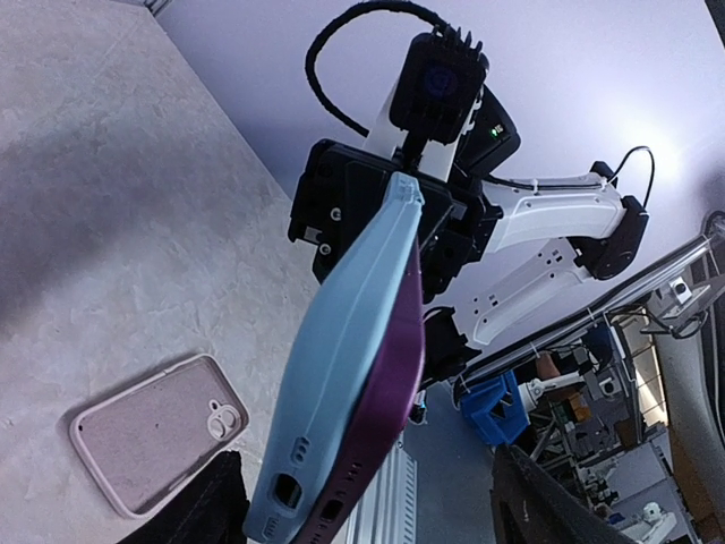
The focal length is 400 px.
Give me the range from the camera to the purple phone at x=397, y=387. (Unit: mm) ~58 millimeters
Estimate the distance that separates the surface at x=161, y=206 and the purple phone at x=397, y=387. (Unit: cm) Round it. ~38 centimeters
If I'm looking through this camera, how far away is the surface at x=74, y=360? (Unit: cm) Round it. ~21 centimeters
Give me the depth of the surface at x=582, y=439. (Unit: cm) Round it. ~322 centimeters
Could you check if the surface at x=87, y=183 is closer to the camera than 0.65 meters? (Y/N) Y
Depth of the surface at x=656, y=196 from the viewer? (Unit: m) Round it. ~0.64 meters
